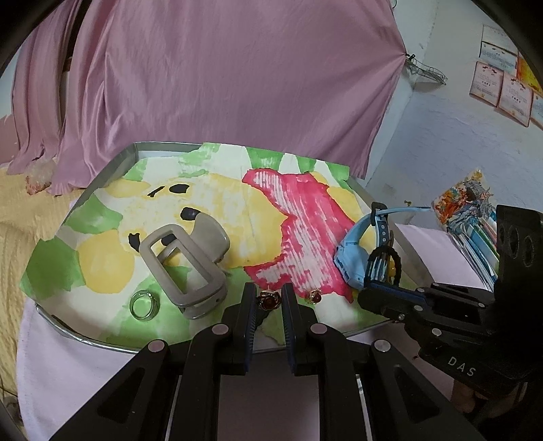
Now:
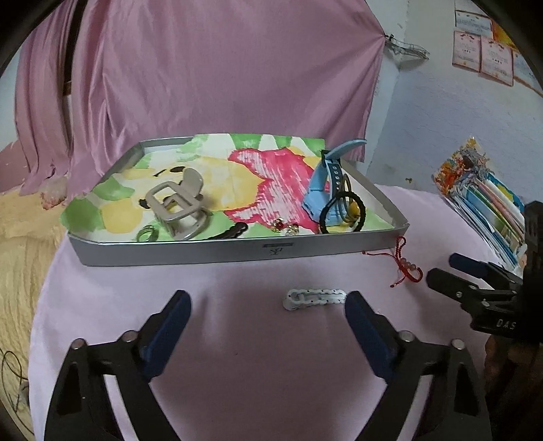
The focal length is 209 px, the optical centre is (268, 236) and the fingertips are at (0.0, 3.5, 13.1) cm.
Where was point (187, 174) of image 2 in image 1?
[201, 223]
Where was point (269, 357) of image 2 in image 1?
out of view
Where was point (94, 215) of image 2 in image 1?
[69, 263]
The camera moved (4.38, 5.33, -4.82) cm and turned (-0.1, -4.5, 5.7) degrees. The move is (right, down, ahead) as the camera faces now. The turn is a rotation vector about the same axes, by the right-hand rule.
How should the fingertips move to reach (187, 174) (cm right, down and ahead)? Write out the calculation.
Match in image 1: (201, 223)
Lens distortion: too large to triangulate
Depth ≈ 18.1 cm
Right of the camera ≈ -7.7 cm
Down from the camera ≈ -5.8 cm
From the fingertips = (right, down, depth) − fingertips = (-7.7, -5.8, 18.1) − (0.0, 3.5, 13.1) = (-7.7, -9.3, 5.0) cm
Between the fingers? no
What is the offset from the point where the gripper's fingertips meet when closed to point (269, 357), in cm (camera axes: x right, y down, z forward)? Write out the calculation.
Match in image 1: out of view, so can't triangulate
Depth ≈ 11.8 cm
Right of the camera ≈ 0.1 cm
Down from the camera ≈ 7.8 cm
From the fingertips = (right, down, depth) − fingertips = (0.1, 7.8, 11.8) − (0.0, 3.5, 13.1) = (0.1, 4.3, -1.3) cm
Between the fingers? no
